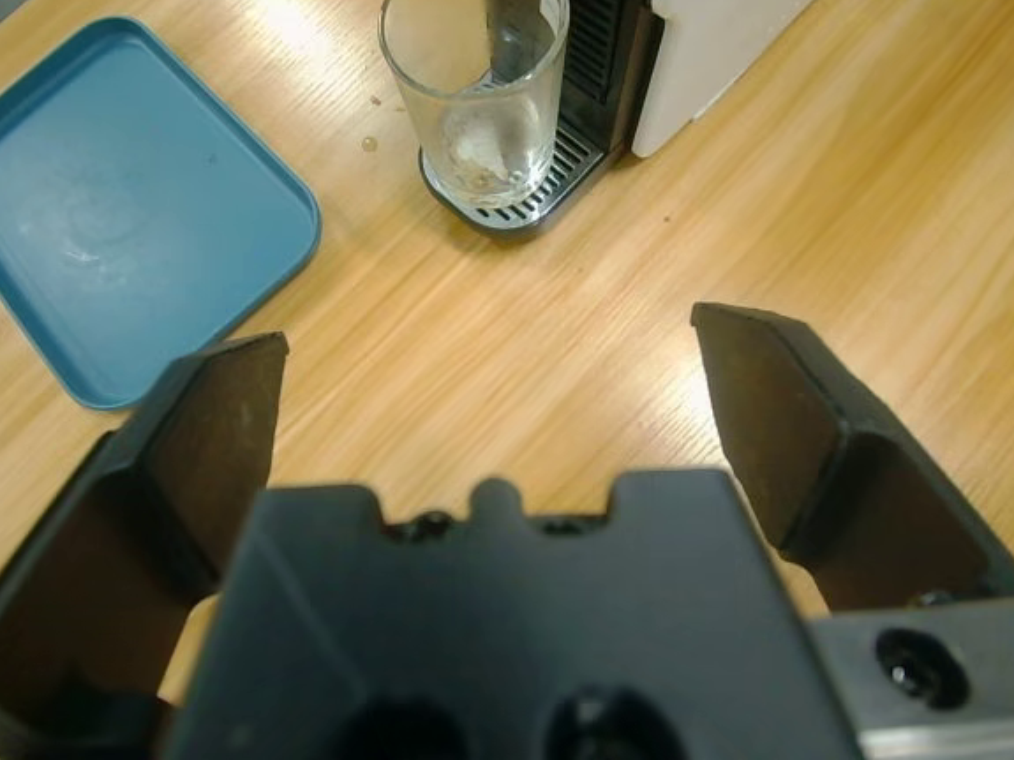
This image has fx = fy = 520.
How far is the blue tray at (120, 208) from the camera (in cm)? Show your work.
Physical size ≈ 17.1 cm
Edge pixels: (5, 304), (231, 115)
Size in the image = √((231 − 5)² + (304 − 115)²) = 295 px
Depth = focal length × physical size ÷ size in the image = 520 × 17.1 ÷ 295 = 30.1 cm
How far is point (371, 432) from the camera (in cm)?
27.5
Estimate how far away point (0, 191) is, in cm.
32.3
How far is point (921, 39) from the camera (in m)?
0.30
